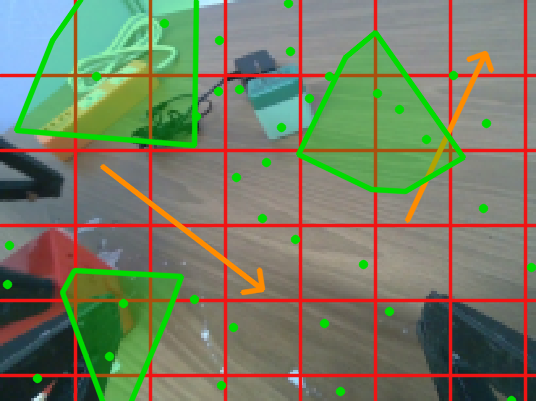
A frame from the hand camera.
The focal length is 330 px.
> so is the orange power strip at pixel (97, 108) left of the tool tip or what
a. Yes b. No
a
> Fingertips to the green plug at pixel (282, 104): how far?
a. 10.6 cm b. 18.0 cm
b
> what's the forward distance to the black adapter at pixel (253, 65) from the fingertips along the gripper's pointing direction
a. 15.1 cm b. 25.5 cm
b
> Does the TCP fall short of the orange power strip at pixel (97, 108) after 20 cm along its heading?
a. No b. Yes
b
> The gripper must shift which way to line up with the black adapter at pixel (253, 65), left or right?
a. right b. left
b
